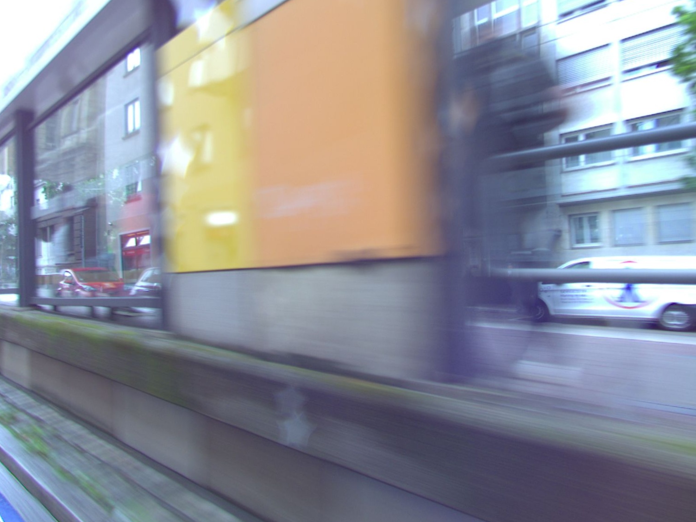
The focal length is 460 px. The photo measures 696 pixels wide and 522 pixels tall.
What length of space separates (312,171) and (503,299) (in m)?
1.08

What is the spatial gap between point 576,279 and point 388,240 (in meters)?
0.76

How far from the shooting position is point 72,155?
7.76m

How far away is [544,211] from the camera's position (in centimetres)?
167

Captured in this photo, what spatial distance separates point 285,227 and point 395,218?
58 cm

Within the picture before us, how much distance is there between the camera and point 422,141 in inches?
75.4

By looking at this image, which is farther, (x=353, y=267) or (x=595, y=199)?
(x=353, y=267)

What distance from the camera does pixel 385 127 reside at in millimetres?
1777

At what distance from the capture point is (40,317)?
188 inches

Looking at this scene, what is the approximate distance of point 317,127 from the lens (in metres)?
2.01

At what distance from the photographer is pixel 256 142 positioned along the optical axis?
2.60 metres

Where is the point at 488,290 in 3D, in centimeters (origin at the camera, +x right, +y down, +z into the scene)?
(66, 14, 218)

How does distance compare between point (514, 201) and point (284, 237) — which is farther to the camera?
point (284, 237)

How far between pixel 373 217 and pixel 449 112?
515 mm

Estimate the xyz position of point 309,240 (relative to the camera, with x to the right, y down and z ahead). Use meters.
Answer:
(-0.20, -0.10, 2.34)

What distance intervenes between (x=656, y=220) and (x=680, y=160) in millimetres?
193

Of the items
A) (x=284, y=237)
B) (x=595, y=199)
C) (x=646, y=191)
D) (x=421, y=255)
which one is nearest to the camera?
(x=646, y=191)

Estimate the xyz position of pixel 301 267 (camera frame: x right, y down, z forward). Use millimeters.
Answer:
(-221, 28, 2201)

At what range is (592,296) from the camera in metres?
1.47

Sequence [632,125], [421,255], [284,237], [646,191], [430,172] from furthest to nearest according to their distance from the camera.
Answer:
[284,237]
[421,255]
[430,172]
[632,125]
[646,191]

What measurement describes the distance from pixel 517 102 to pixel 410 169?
48 cm

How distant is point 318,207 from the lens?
2.33m

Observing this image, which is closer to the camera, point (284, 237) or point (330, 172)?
point (330, 172)
